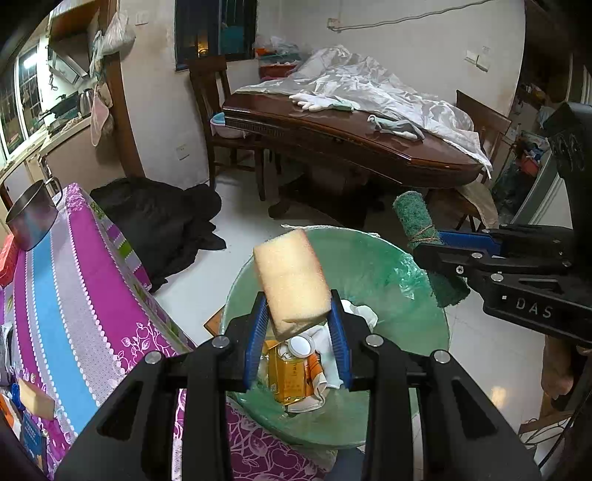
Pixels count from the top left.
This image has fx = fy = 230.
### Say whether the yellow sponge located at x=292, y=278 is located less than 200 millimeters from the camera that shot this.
Yes

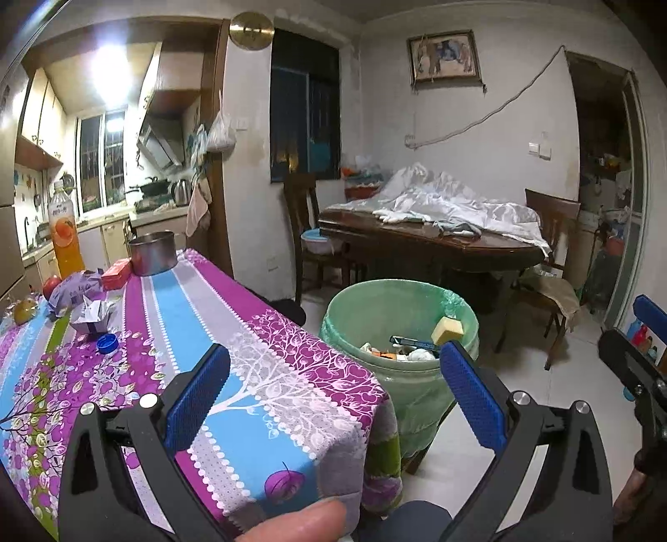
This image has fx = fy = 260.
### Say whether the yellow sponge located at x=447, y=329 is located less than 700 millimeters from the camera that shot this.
Yes

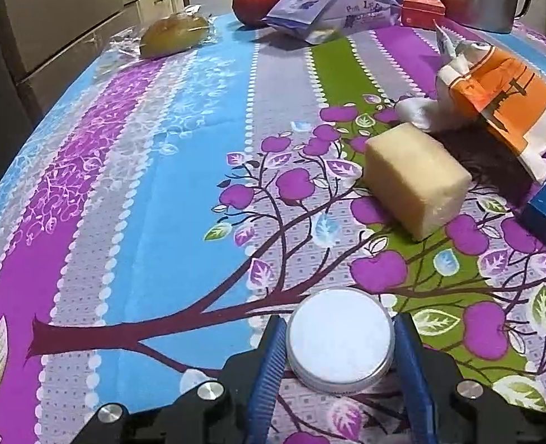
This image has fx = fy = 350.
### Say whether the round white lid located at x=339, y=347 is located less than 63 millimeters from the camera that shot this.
No

